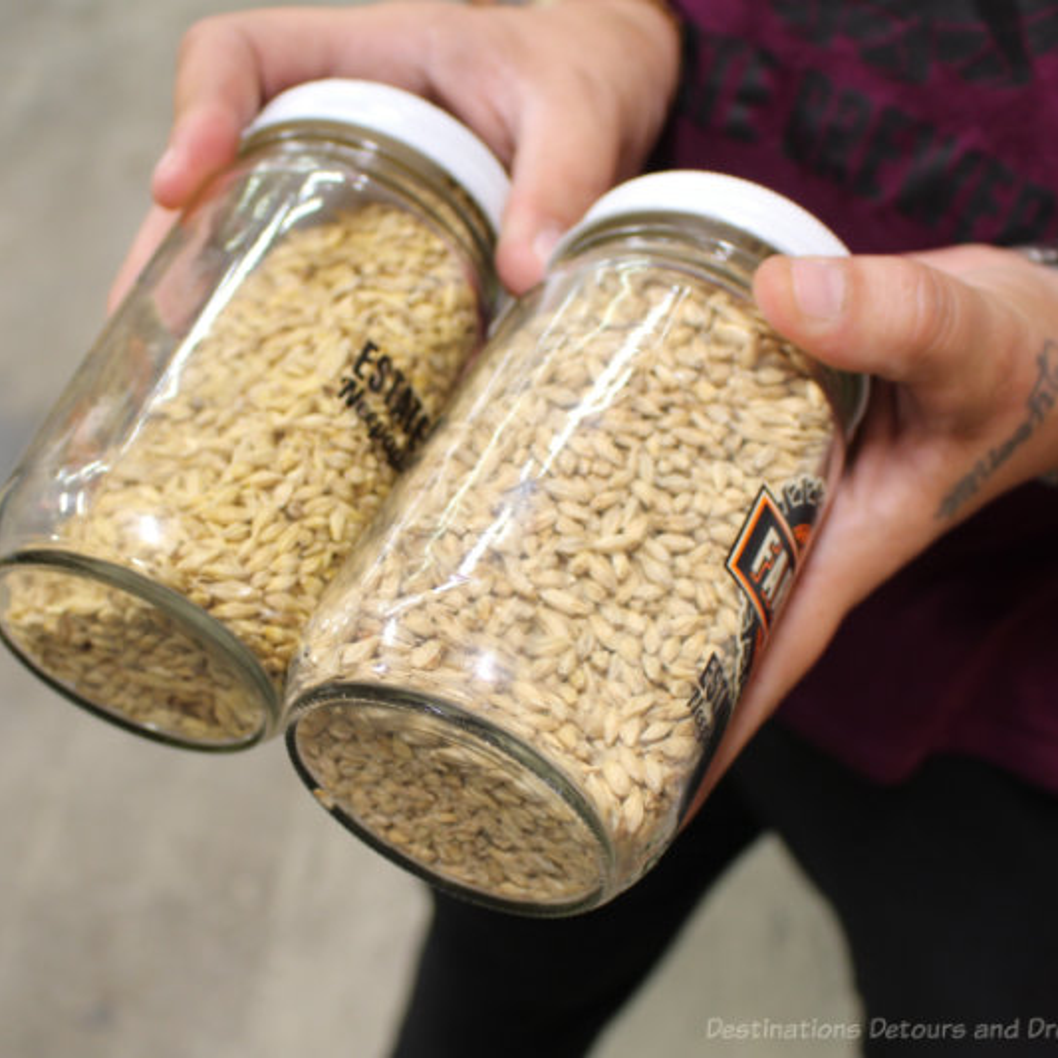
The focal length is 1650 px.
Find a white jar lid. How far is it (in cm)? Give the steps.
Location: (717, 207)
Edge pixels: (604, 195), (844, 245)
Span in the image = √((844 − 604)² + (245 − 195)²) = 245 px
Actual span ≈ 5.9 cm
Depth = focal length × actual span / span in the image = 1650 × 5.9 / 245 = 39.7 cm
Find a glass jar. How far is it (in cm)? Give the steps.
Location: (578, 558)
Edge pixels: (429, 880), (763, 189)
Span in the image = √((763 − 429)² + (880 − 189)²) = 767 px
Actual span ≈ 17.1 cm
Depth = focal length × actual span / span in the image = 1650 × 17.1 / 767 = 36.8 cm
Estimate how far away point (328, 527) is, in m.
0.39
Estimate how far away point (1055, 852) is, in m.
0.46
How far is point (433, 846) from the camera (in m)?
0.39
